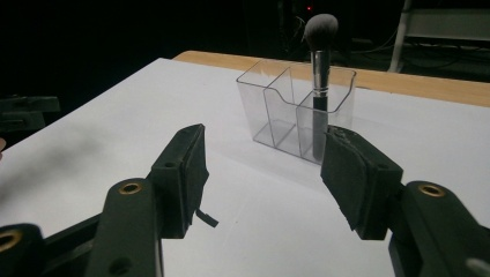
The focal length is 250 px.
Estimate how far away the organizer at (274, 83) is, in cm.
30.3
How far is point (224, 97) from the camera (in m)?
0.485
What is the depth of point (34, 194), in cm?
38.8
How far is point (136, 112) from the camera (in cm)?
51.4
